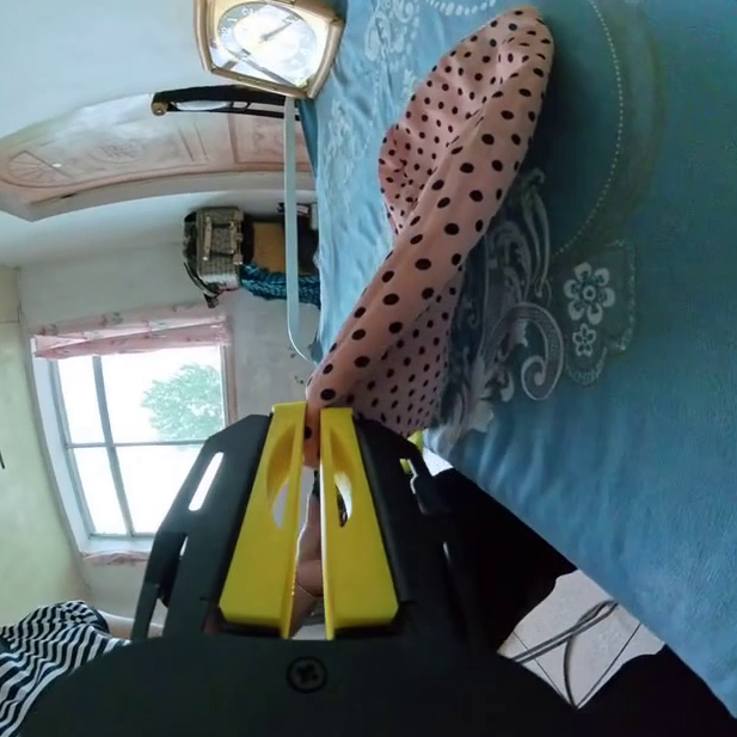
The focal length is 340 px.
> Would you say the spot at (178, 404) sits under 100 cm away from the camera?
No.
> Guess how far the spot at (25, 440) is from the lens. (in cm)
206.3 cm from the camera.
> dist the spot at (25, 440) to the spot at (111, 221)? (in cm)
That's roughly 231.3 cm.
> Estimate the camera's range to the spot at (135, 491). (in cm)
292.5 cm or so.
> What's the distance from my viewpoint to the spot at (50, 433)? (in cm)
Its depth is about 239.7 cm.
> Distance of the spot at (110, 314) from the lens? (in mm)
I'd estimate 2418 mm.
